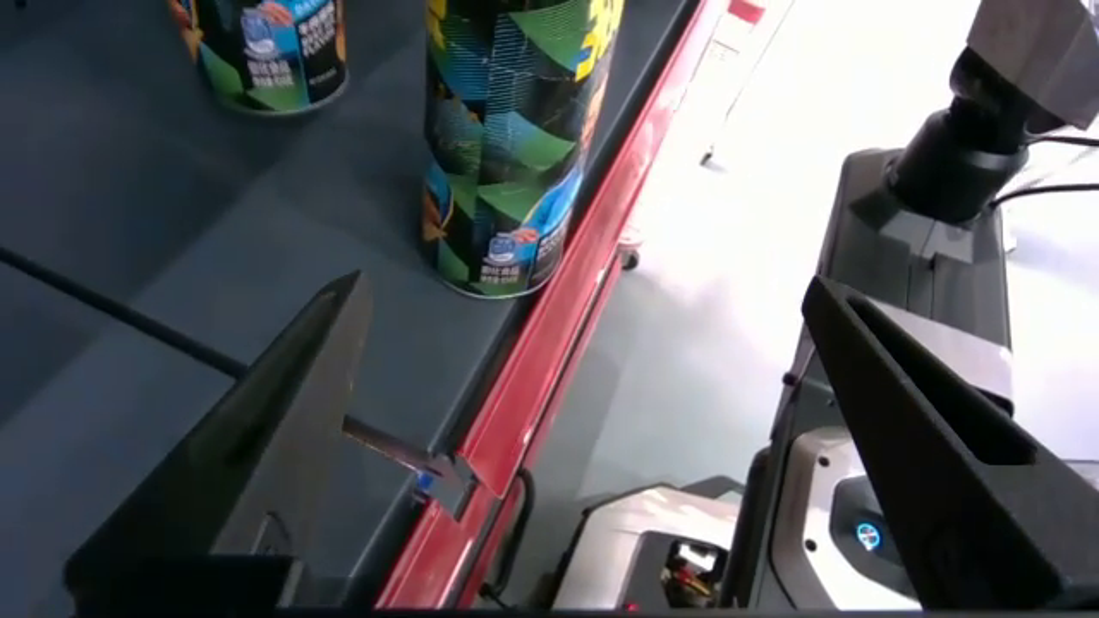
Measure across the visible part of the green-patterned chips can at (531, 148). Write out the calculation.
Actual size ≈ 5.5 cm
Edges: (429, 145), (587, 150)
Apparent size = √((587 − 429)² + (150 − 145)²) = 158 px
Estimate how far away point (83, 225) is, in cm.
24.4
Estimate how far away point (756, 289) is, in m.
1.470
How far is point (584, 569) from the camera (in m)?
0.885
